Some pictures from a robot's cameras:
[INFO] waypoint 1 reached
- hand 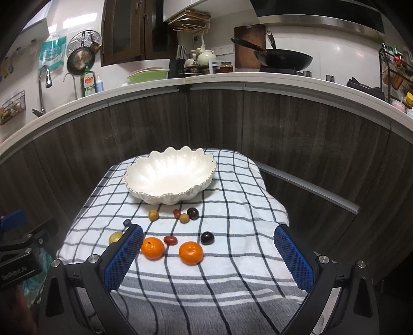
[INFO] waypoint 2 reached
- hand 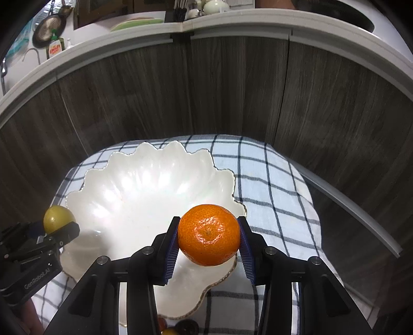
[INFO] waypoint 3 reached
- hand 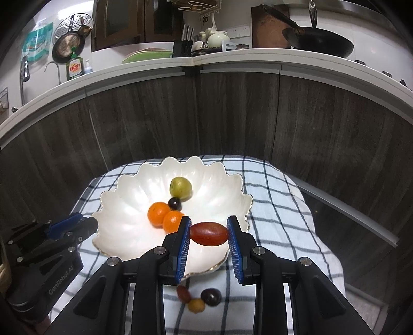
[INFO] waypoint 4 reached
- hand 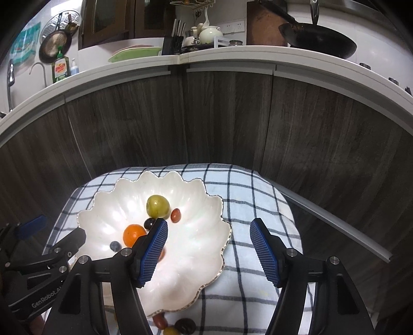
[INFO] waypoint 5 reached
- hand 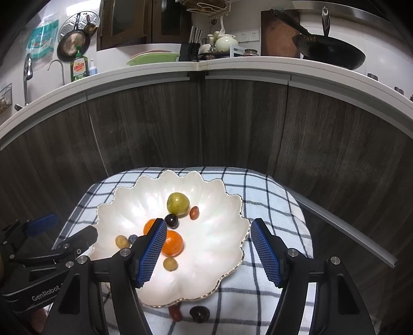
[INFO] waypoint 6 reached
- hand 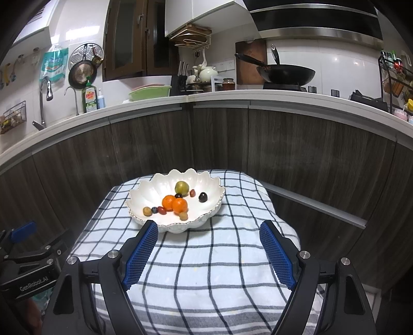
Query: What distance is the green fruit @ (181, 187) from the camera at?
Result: 501 mm
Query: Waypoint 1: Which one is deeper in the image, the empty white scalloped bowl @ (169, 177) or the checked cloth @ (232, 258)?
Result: the empty white scalloped bowl
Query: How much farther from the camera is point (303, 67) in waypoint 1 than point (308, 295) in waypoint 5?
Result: 392 mm
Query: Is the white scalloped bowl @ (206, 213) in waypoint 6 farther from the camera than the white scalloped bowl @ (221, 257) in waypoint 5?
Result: yes
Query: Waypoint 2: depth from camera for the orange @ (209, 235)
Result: 90 mm
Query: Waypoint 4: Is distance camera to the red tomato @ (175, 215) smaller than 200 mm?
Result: no
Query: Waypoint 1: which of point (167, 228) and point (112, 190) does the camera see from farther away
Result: point (112, 190)
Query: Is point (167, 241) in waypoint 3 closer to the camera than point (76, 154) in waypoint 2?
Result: yes
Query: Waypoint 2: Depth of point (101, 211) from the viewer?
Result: 239 mm
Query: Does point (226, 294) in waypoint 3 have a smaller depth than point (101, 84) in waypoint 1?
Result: yes
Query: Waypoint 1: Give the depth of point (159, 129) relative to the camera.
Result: 801 mm
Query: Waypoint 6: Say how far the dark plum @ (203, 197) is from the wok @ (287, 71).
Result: 661 mm
